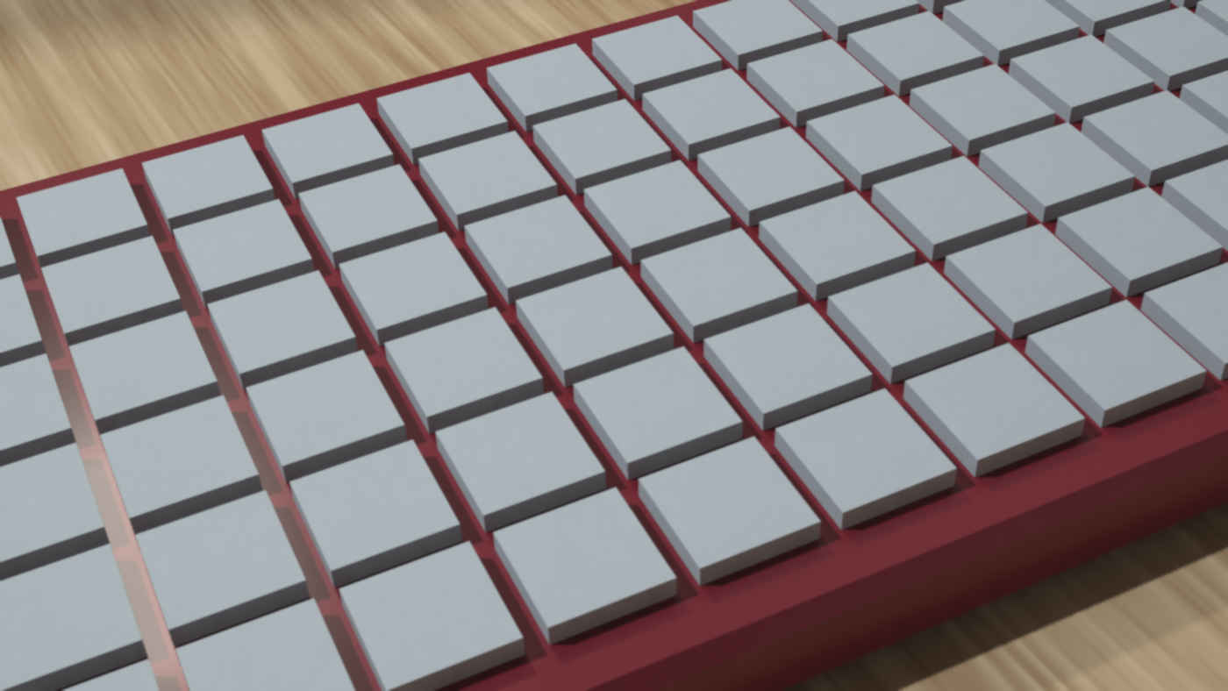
Of the spot at (247, 656) and the spot at (503, 173), which has the smaller depth? Reply in plain English.

It's the spot at (247, 656).

Quick one: depth of the spot at (1117, 595) in inches? A rough figure will do. Reply in plain English.

The camera is 8 in from the spot at (1117, 595).

Where along the depth axis is the spot at (814, 245), counting from the camera in inches? A rough figure will do. Reply in plain English.

Close to 9 in.

Next, the distance between the spot at (247, 656) and the spot at (634, 259). Answer in inches. A rough figure will do. Reply in plain English.

That's roughly 3 in.

Range to the spot at (416, 451) in inches? A rough figure will do. Reply in plain English.

Somewhere near 8 in.

Say how far the spot at (416, 451) is from the spot at (53, 265). Answer in inches. A rough figure will do. Reply in plain English.

About 3 in, straight-line.

I need the actual distance from the spot at (503, 173) to the spot at (814, 245), not the on-screen one. Answer in inches. A rough figure will do. Reply in plain English.

I'd say 2 in.

